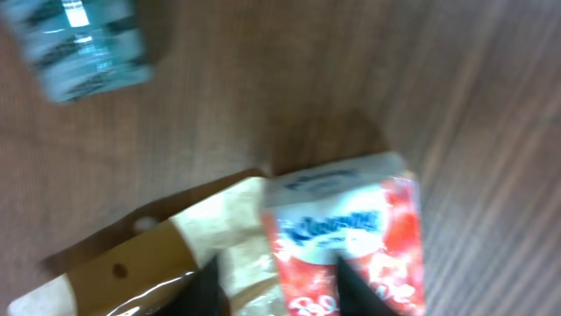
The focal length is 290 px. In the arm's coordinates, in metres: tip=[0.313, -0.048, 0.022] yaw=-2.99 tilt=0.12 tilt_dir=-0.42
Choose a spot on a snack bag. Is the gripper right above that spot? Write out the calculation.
Snack bag: pixel (342, 204)
Where the gripper would land: (277, 258)
Error right in the picture ≈ 0.020 m
Error up in the picture ≈ 0.020 m
Picture right, in the arm's axes = (cos(yaw), sin(yaw)) = (cos(-2.99), sin(-2.99)) = (-0.989, -0.151)
Picture up, in the arm's axes = (-sin(yaw), cos(yaw)) = (0.151, -0.989)
Move = error right × picture right + error up × picture up = 0.020 × (-0.989, -0.151) + 0.020 × (0.151, -0.989) = (-0.017, -0.023) m
Goal = tip + move = (0.313, -0.048) + (-0.017, -0.023) = (0.296, -0.071) m
Length of the move = √((-0.017)² + (-0.023)²) = 0.029 m
Lined up (within 0.02 m)? 0.029 ≥ 0.02, so no
